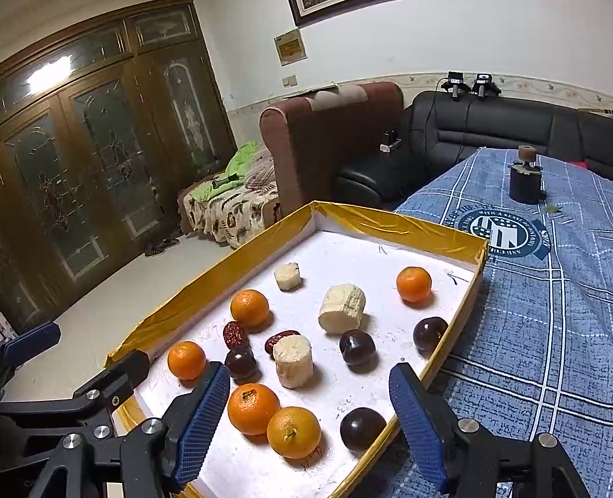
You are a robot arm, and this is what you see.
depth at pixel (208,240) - 244 centimetres
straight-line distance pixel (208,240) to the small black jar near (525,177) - 238 centimetres
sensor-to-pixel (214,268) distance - 30 centimetres
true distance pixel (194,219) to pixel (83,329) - 130 centimetres
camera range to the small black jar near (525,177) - 38 centimetres
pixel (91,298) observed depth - 217 centimetres
